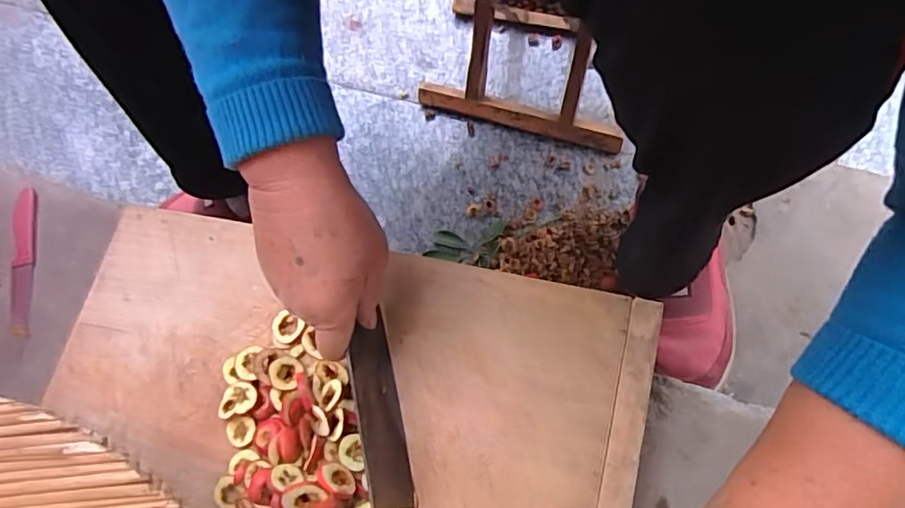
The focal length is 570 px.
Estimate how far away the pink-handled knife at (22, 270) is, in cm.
53.2
